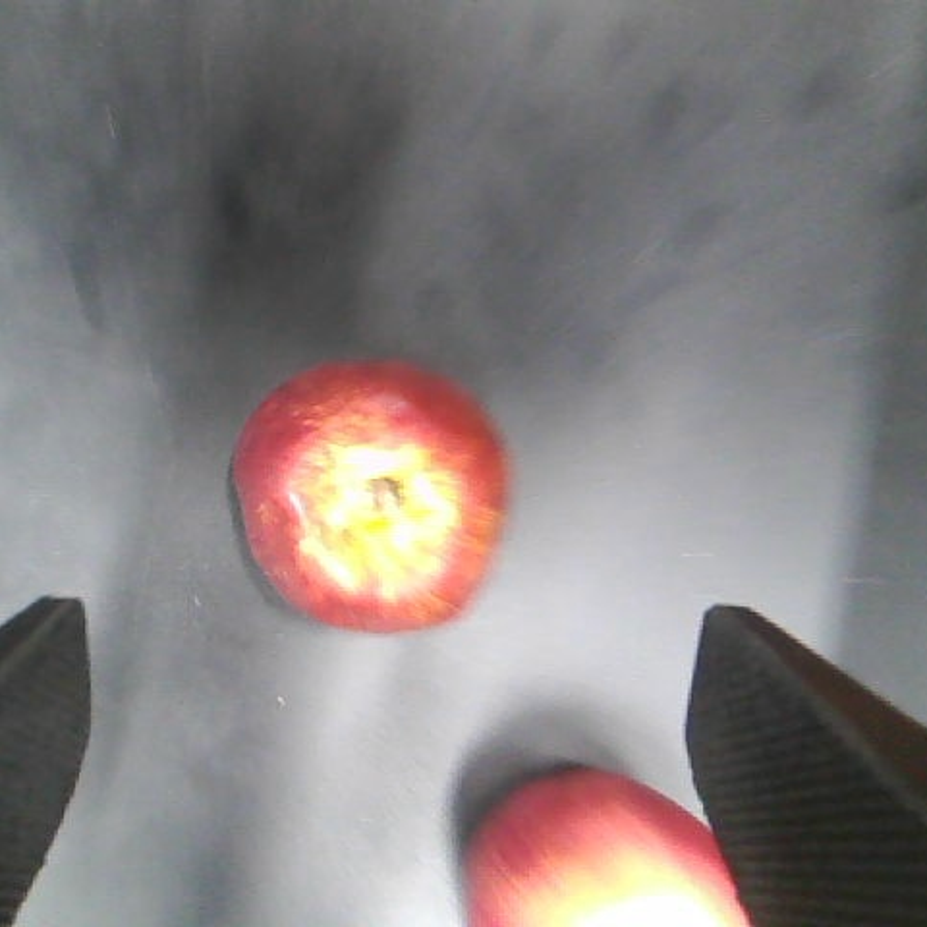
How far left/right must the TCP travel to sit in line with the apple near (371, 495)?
Best guess: 0.7 centimeters left.
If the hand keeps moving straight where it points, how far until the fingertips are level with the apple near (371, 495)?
I'd say 10.2 centimeters.
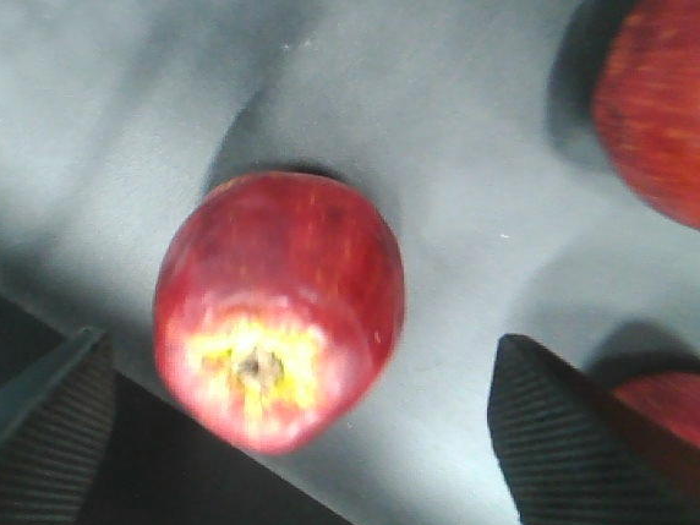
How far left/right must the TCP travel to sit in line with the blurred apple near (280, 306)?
Best guess: 0.8 centimeters left.
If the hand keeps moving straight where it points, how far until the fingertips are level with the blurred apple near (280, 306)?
I'd say 3.5 centimeters.
